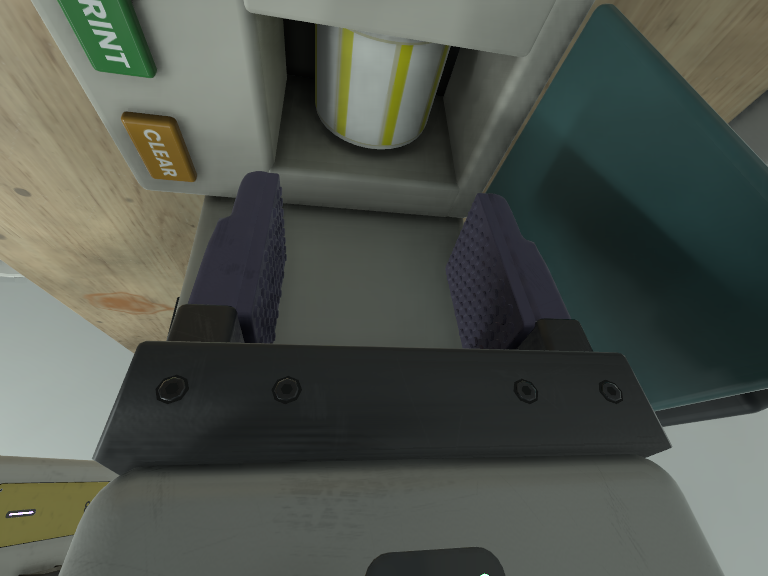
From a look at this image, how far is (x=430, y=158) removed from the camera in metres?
0.20

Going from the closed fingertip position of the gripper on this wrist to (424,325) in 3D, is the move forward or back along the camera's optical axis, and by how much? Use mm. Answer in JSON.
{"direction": "forward", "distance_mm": 50}

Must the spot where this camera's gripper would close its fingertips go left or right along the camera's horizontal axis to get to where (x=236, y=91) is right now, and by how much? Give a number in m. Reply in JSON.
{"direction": "left", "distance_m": 0.053}

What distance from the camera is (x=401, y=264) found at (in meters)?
0.19

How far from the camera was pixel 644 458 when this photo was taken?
66 mm

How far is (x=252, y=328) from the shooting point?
0.268 feet

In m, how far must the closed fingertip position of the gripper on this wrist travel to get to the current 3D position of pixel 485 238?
0.04

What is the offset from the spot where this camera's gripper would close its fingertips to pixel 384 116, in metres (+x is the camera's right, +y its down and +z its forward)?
(0.004, -0.057, 0.039)

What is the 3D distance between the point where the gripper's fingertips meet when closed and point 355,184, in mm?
65

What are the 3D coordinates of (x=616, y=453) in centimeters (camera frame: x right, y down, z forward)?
(4.2, 3.0, 6.6)

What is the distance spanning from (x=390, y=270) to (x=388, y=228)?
0.088 feet

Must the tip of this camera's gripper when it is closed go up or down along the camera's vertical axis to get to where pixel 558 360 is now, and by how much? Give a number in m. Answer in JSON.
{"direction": "down", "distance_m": 0.036}

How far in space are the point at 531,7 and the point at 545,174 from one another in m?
0.05

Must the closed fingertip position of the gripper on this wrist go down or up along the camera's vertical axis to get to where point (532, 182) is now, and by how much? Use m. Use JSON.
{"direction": "up", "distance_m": 0.022}

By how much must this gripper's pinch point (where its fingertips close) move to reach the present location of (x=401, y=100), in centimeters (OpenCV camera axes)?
(1.1, -6.2, 3.3)

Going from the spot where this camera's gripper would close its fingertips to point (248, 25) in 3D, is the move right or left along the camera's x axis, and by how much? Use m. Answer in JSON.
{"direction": "left", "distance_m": 0.041}

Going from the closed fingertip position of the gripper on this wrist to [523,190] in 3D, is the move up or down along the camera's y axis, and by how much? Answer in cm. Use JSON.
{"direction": "up", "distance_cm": 2.0}

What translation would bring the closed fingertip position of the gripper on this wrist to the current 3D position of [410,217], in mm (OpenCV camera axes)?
(18, -19, 80)

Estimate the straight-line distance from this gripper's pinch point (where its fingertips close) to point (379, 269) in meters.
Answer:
0.06
